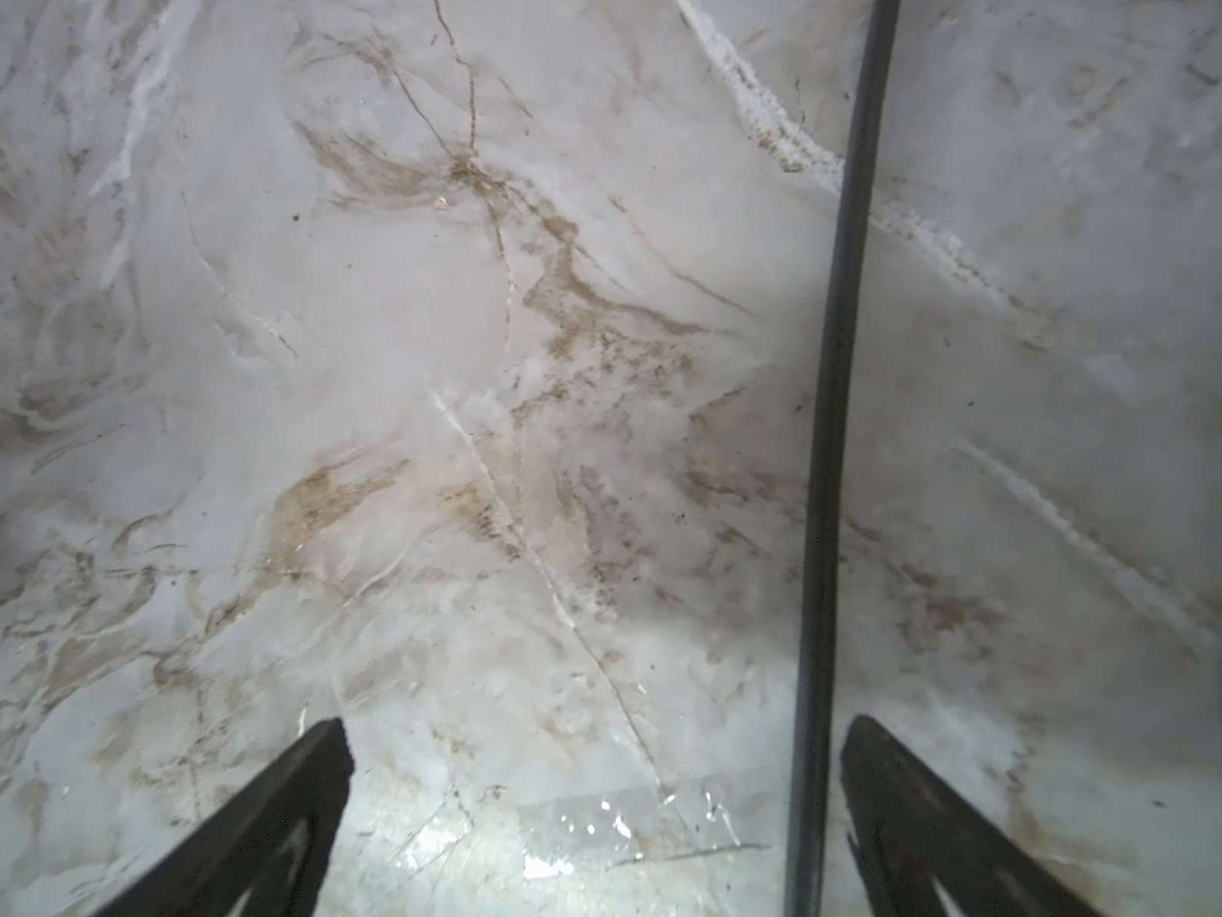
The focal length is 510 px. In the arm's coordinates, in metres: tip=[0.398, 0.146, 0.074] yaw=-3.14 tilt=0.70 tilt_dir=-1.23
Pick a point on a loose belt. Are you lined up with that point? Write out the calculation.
Loose belt: at (833, 396)
Where the gripper would land if it went straight down: (650, 683)
Gap right in the image ≈ 0.053 m
Gap up in the image ≈ 0.076 m
Image right, in the arm's axes = (cos(yaw), sin(yaw)) = (cos(-3.14), sin(-3.14)) = (-1.000, -0.002)
Image up, in the arm's axes = (-sin(yaw), cos(yaw)) = (0.002, -1.000)
Move = gap right * image right + gap up * image up = 0.053 * (-1.000, -0.002) + 0.076 * (0.002, -1.000) = (-0.053, -0.076) m
New position = tip + move = (0.398, 0.146) + (-0.053, -0.076) = (0.345, 0.070) m
Distance to move = sqrt((-0.053)^2 + (-0.076)^2) = 0.093 m
Lined up (within 0.02 m)? 0.093 >= 0.02, so no
